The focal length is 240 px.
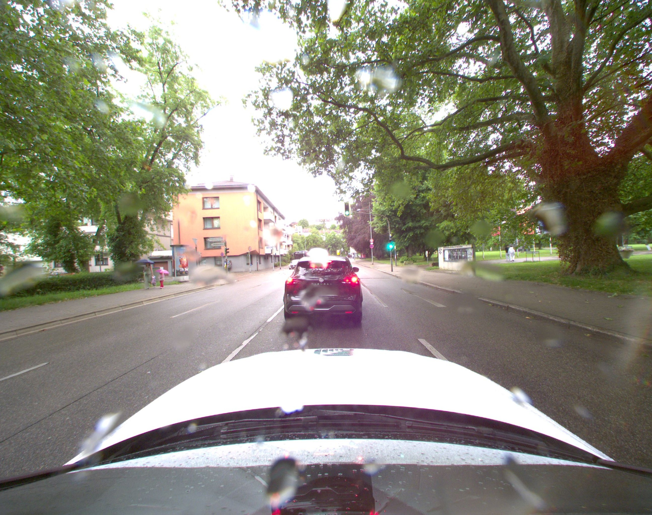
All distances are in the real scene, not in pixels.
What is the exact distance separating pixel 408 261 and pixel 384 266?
3591 mm

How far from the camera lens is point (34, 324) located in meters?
6.65

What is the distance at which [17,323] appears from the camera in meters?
6.78

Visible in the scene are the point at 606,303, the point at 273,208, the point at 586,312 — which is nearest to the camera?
the point at 586,312

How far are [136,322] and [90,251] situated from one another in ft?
57.2

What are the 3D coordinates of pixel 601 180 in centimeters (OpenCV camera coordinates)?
(1005, -277, 904)

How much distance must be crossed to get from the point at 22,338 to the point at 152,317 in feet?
8.60

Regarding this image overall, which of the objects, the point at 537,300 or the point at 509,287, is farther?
the point at 509,287

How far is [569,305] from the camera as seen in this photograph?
20.2 ft

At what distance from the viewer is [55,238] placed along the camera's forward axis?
17851 mm

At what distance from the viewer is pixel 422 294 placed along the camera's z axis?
973 cm

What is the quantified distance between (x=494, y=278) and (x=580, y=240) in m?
3.57

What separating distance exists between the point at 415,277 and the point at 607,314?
10755mm

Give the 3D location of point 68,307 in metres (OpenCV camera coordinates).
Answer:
(-9.52, 1.85, 8.88)

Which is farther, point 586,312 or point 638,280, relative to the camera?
point 638,280

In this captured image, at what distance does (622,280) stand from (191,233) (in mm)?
38608

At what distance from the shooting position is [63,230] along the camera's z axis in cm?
1867

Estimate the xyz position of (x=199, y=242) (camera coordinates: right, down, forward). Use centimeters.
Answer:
(-1806, -179, 3359)

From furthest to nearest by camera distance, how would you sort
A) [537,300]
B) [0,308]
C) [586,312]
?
1. [0,308]
2. [537,300]
3. [586,312]

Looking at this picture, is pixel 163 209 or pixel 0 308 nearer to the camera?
pixel 0 308

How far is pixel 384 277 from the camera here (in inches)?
690

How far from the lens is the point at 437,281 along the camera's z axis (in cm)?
1295

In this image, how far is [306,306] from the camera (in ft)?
17.1
